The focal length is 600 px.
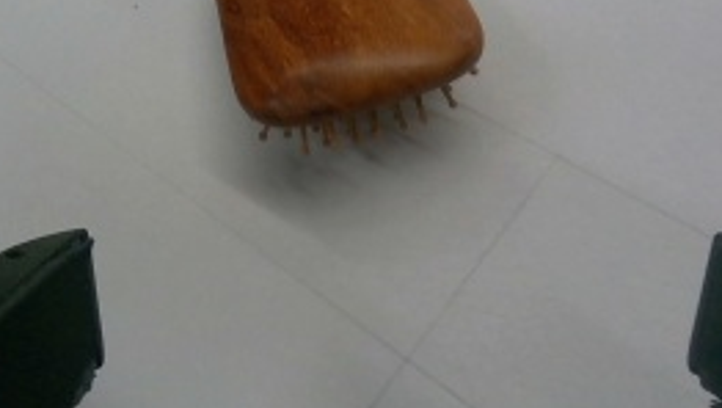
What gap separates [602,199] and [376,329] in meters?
0.091

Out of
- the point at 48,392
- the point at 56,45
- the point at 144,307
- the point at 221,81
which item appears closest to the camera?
the point at 48,392

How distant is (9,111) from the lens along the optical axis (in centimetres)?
26.5

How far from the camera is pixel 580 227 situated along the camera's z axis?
21.0cm

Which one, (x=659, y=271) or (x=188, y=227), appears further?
(x=188, y=227)

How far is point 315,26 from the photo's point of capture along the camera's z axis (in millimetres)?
192

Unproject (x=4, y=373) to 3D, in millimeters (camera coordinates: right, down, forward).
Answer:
(-40, 19, 66)

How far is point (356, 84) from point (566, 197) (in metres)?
0.088

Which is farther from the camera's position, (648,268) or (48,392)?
(648,268)

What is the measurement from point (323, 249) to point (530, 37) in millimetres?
121

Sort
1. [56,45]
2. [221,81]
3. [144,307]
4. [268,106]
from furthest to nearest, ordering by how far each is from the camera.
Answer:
[56,45]
[221,81]
[144,307]
[268,106]

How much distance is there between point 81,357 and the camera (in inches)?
3.24

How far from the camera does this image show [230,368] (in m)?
0.203

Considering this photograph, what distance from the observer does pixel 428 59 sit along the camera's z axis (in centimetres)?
18.5

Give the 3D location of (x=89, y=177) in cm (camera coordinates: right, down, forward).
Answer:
(-11.2, -1.1, 24.4)

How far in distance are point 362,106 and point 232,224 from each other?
0.075 meters

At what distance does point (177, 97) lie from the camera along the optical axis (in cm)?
25.7

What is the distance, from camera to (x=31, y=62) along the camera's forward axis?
276mm

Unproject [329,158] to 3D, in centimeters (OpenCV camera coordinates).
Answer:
(-1.3, -1.8, 23.4)

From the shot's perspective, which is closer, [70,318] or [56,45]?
[70,318]

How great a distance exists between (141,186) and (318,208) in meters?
0.074

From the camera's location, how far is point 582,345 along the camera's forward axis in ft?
0.632

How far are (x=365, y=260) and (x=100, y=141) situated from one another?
0.127 metres
